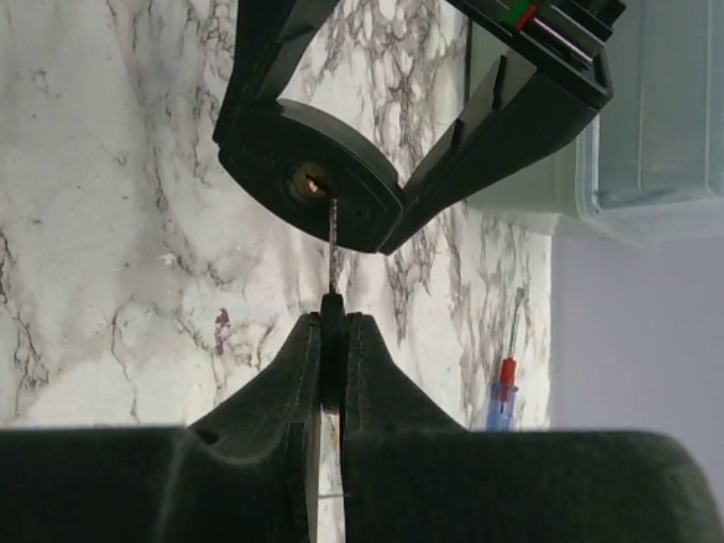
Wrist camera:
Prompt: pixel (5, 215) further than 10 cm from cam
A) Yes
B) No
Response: A

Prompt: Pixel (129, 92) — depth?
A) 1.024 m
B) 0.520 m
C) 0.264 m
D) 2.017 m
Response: C

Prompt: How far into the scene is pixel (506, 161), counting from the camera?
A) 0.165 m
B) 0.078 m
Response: A

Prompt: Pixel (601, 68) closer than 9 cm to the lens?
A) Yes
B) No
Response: B

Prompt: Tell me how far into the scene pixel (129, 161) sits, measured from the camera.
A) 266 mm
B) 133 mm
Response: A

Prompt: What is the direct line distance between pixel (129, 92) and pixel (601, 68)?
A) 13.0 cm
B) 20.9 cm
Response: B

